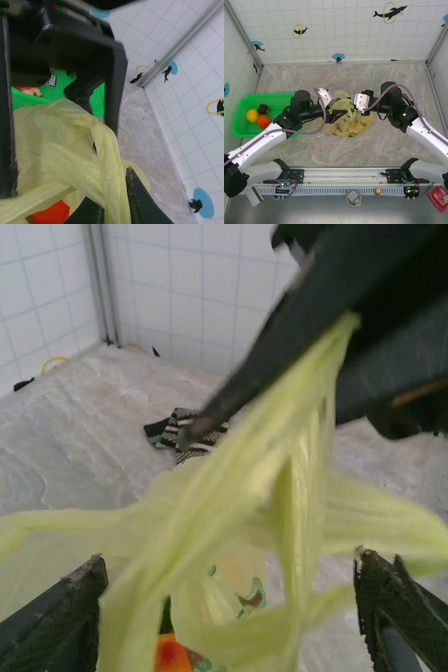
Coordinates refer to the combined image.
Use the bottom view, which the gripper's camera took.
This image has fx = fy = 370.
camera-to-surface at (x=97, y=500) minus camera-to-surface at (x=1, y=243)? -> -10.8 cm
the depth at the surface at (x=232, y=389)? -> 8.5 cm
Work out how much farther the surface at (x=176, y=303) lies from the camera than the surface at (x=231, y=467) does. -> 66.3 cm
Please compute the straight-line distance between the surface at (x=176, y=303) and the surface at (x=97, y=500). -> 46.8 cm
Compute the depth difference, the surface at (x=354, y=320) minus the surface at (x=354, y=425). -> -52.4 cm
